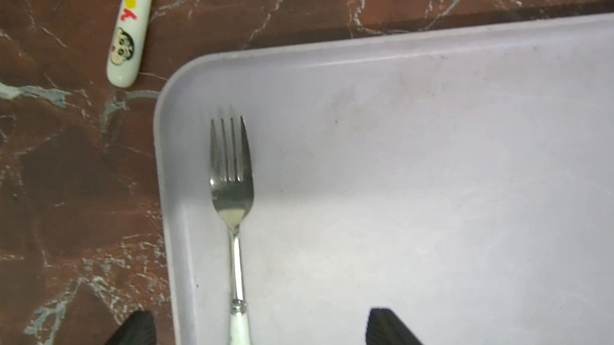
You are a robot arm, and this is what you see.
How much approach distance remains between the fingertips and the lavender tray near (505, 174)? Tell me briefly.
Around 9.1 centimetres forward.
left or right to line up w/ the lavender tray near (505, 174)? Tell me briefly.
Right.
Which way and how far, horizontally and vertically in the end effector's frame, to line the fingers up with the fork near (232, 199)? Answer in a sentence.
Move 1.5 centimetres left and 2.4 centimetres down.
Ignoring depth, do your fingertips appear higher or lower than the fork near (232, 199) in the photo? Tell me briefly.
The fingertips are lower in the photo.
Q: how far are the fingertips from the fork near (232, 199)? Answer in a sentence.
The gap is 9.0 centimetres.
